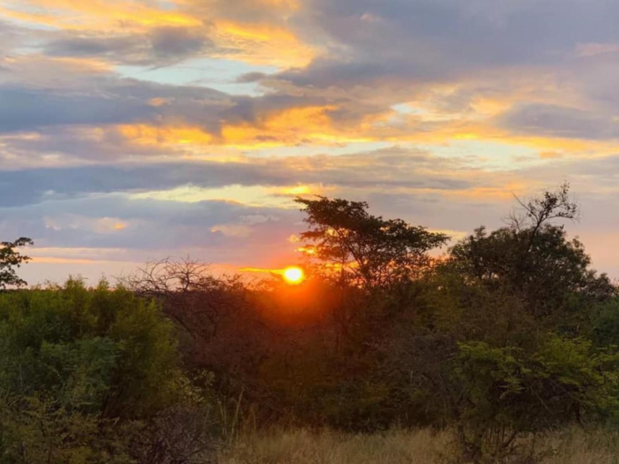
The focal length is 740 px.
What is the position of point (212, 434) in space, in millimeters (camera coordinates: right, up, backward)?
(-1640, -3420, -12570)

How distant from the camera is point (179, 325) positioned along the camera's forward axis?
1580cm

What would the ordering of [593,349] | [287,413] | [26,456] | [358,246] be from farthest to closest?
[358,246] → [287,413] → [593,349] → [26,456]

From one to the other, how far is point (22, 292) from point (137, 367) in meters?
1.82

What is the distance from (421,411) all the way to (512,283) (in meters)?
6.67

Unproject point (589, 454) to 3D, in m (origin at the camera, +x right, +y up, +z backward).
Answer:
(4.38, -3.47, -11.60)

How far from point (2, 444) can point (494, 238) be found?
20682mm

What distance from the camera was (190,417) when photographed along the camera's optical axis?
8.91 meters

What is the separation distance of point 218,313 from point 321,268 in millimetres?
5541

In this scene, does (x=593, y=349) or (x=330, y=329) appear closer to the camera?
(x=593, y=349)

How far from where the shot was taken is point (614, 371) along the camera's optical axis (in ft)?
43.6

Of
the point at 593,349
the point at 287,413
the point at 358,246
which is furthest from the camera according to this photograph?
the point at 358,246

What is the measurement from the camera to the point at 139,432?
8281 mm

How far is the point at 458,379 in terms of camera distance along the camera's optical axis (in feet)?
36.4

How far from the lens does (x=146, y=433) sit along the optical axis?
8.36 m

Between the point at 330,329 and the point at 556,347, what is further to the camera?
the point at 330,329

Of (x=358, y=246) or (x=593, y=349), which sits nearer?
(x=593, y=349)

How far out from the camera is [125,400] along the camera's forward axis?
855 centimetres

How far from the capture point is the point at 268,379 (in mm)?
16016

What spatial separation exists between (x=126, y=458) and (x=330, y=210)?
1476 cm

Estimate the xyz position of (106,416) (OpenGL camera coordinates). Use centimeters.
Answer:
(-231, -210, -845)

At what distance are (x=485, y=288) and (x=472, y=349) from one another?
6006mm

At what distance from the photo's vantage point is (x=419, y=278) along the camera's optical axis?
20281 millimetres
